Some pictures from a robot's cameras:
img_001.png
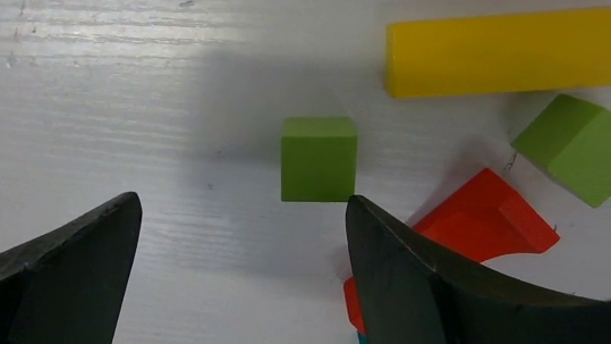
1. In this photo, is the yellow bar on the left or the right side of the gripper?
Right.
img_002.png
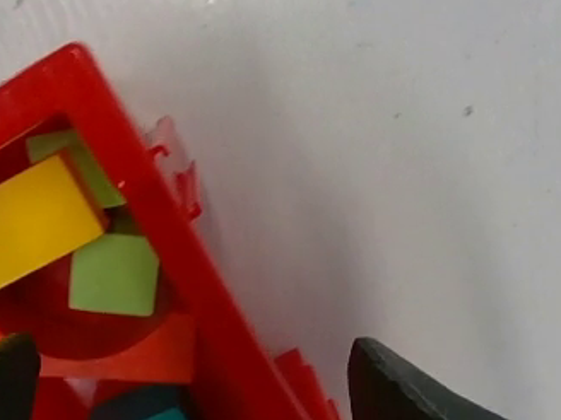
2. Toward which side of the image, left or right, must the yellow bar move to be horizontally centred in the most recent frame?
Right.
